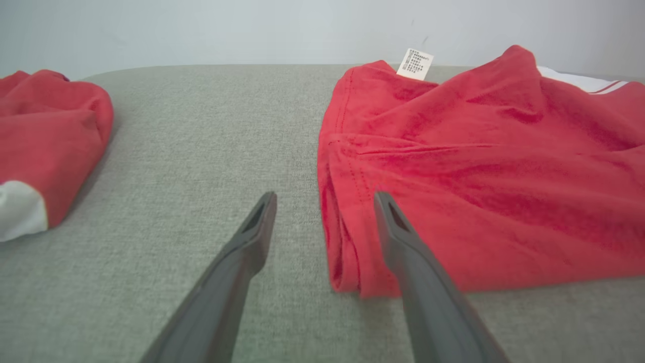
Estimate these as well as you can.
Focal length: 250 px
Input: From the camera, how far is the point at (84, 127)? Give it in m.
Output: 0.163
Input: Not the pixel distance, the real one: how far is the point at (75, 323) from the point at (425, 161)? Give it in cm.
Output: 20.5
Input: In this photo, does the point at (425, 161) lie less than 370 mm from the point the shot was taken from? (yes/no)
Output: yes
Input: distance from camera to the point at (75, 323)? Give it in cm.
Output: 10.8
